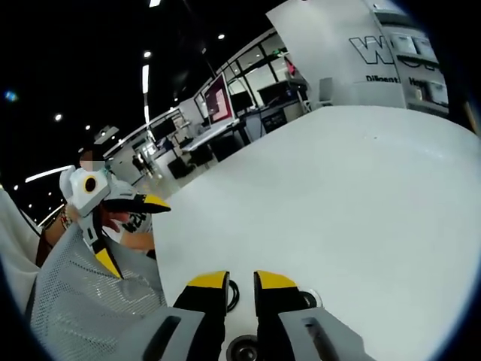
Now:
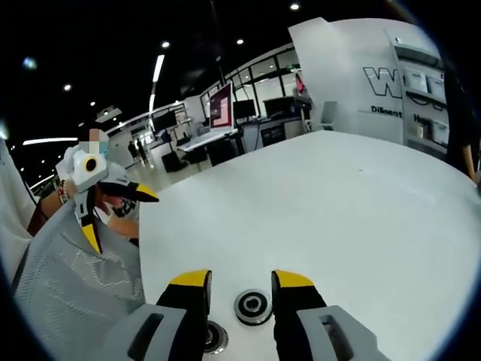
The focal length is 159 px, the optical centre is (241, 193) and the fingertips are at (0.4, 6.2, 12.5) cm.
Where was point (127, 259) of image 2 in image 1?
[147, 274]
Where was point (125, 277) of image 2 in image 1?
[148, 291]
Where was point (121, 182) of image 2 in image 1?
[126, 196]
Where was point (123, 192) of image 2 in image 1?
[130, 206]
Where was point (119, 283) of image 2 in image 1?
[143, 298]
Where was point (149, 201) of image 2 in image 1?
[161, 211]
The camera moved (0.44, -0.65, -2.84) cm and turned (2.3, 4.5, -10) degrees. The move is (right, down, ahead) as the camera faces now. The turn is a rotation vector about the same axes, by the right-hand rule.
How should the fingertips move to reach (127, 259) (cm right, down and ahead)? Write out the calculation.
Same point in image 1: (147, 274)
Lens distortion: too large to triangulate
Depth ≈ 23.7 cm
Right of the camera ≈ -22.9 cm
Down from the camera ≈ 13.2 cm
Offset = (right, down, depth) − fingertips = (-22.9, 13.2, 23.7) − (0.4, 6.2, 12.5) = (-23.3, 7.0, 11.2) cm
Between the fingers? no
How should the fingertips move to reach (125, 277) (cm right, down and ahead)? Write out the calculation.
Same point in image 1: (148, 291)
Lens distortion: too large to triangulate
Depth ≈ 19.7 cm
Right of the camera ≈ -20.9 cm
Down from the camera ≈ 15.0 cm
Offset = (right, down, depth) − fingertips = (-20.9, 15.0, 19.7) − (0.4, 6.2, 12.5) = (-21.3, 8.8, 7.2) cm
Between the fingers? no
